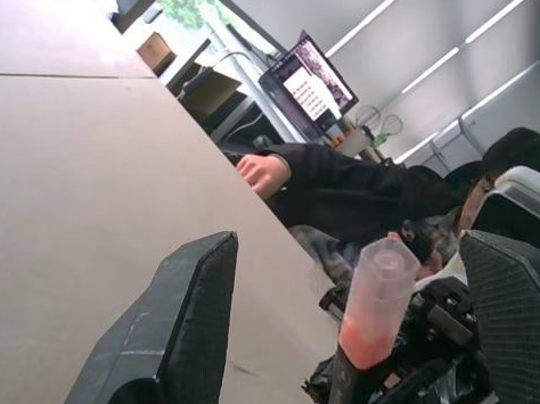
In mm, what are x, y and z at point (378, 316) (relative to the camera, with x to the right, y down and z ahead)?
(34, 36, 135)

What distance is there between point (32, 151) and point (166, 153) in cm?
21.4

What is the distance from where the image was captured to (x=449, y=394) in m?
0.180

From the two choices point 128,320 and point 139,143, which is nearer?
point 128,320

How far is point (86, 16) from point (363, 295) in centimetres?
68.6

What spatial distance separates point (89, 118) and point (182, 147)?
16.3 centimetres

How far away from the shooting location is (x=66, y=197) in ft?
1.117

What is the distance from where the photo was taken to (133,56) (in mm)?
711

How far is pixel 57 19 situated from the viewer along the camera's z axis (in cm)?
58.4

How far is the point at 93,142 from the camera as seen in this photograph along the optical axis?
43.3 centimetres

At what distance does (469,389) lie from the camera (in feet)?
0.581

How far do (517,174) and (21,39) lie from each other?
47.3 cm

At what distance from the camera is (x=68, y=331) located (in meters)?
0.253

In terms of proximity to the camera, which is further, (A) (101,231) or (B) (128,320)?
(A) (101,231)

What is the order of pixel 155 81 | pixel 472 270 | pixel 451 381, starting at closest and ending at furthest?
pixel 472 270, pixel 451 381, pixel 155 81

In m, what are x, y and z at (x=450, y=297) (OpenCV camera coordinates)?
(0.078, 0.041, 0.187)

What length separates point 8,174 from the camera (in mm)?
311

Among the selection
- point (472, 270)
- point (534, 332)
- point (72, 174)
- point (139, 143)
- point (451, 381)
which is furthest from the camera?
point (139, 143)

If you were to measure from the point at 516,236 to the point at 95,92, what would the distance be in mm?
470

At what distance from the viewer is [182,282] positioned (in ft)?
0.247

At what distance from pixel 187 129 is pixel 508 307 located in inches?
24.93

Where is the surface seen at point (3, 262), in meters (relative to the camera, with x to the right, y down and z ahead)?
(-0.145, 0.033, 0.255)
